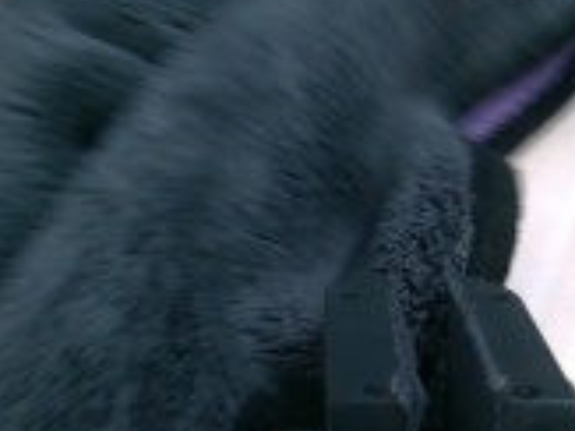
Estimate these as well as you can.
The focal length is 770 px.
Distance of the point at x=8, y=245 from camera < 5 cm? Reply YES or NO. NO
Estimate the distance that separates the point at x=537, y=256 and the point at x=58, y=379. Roughly 12 cm in a straight line.
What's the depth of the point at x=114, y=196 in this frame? Roughly 10 cm from the viewpoint.
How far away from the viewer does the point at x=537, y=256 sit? It's 18 cm away.
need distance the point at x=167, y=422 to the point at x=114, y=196 Around 3 cm.
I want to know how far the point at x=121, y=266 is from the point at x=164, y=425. Estimated: 2 cm.
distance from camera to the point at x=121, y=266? Close to 10 cm.
